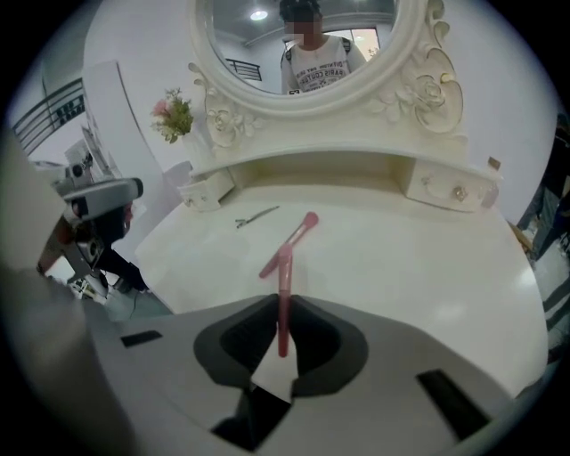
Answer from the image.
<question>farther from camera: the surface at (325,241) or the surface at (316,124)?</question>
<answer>The surface at (316,124) is the more distant one.</answer>
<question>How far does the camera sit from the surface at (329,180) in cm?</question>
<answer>Depth: 28.3 cm.</answer>
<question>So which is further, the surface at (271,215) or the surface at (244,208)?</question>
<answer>That would be the surface at (244,208).</answer>
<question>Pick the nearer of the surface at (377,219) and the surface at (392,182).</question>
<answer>The surface at (377,219) is nearer the lens.</answer>
